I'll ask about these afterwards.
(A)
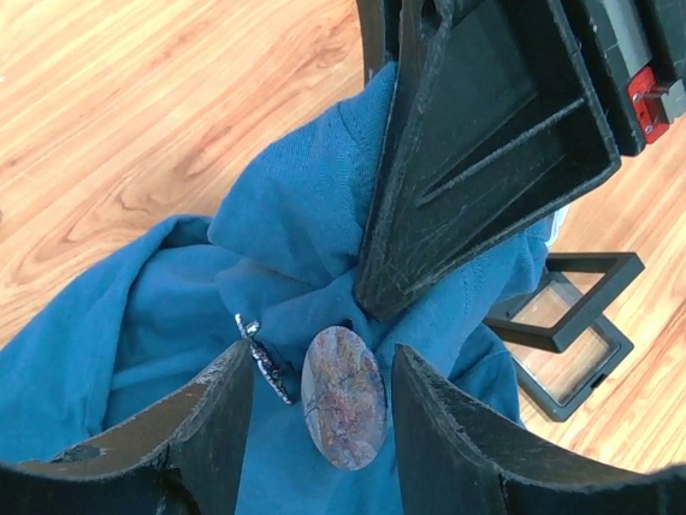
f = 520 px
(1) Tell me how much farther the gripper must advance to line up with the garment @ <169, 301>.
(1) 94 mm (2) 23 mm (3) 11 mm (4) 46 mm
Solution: (1) 94 mm
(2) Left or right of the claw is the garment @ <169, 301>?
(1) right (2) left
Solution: (2) left
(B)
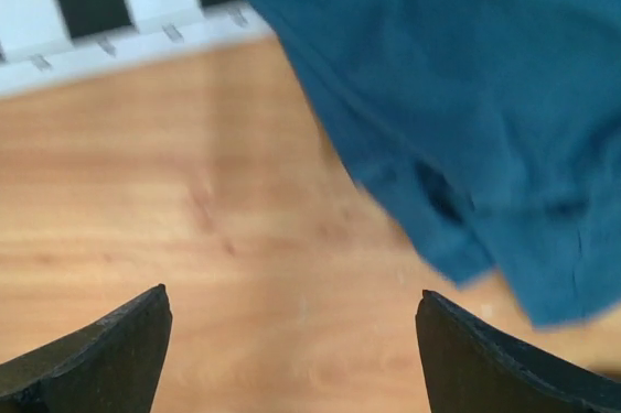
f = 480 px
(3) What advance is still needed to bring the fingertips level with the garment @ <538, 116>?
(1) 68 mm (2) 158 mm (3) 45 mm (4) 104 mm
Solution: (2) 158 mm
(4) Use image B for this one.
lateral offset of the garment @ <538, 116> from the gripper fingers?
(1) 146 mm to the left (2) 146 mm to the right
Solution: (2) 146 mm to the right
